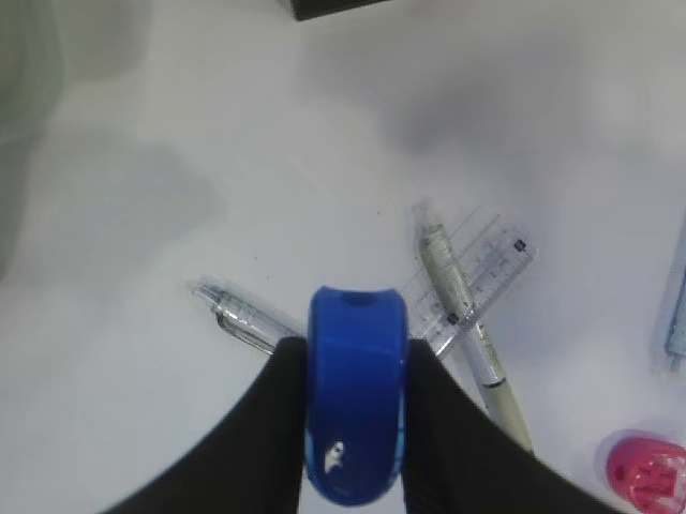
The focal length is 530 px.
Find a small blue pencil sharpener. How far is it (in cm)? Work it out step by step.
Position in the image: (358, 329)
Endpoints: (308, 395), (404, 398)
Apparent size = √((404 − 308)² + (398 − 395)²) = 96 px
Actual size ≈ 1.7 cm
Distance = focal length × actual size / apparent size = 530 × 1.7 / 96 = 9.4 cm
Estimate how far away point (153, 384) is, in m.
0.249
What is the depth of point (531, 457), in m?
0.075
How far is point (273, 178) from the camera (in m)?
0.254
